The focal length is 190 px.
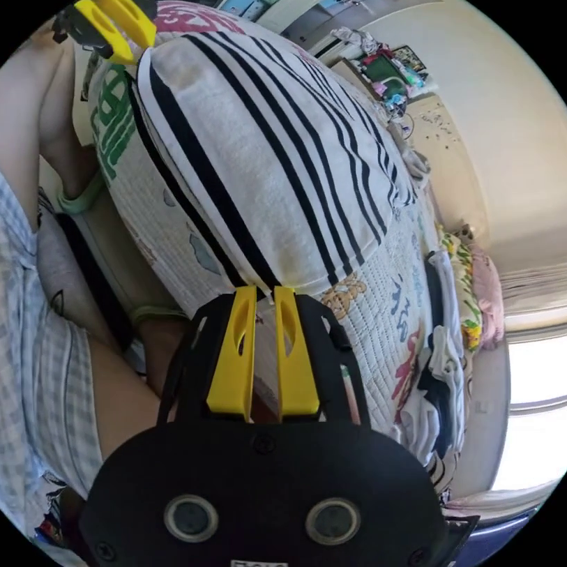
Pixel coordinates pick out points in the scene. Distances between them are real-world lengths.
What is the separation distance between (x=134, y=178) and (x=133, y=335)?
1.502ft

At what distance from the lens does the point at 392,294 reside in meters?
0.33

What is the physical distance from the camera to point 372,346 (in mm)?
284

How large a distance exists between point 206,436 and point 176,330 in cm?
41.4

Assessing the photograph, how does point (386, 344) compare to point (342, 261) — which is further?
point (386, 344)

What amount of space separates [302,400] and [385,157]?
0.36 metres

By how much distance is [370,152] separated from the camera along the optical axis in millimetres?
239

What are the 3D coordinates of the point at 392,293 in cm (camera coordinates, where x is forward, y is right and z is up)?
(32.7, 20.0, -1.7)

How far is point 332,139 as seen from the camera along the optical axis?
19.0 cm

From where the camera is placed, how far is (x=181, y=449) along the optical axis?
0.121 feet

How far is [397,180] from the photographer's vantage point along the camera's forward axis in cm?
29.3

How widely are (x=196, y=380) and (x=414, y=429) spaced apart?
0.57 metres

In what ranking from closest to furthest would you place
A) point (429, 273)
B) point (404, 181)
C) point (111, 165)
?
point (111, 165) < point (404, 181) < point (429, 273)

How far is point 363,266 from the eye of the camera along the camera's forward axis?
0.869 ft

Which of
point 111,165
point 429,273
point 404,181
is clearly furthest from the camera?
point 429,273

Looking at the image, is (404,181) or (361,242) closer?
(361,242)

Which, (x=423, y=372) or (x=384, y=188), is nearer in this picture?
(x=384, y=188)

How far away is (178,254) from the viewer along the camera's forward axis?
10.68 inches

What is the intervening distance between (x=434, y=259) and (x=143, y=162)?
0.83 metres

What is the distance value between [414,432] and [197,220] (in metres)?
0.65

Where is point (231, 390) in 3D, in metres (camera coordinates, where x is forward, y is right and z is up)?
(0.060, -0.018, -0.037)

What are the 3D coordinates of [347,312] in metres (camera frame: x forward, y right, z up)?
(0.253, 0.086, -0.037)

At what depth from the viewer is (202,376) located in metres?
0.06
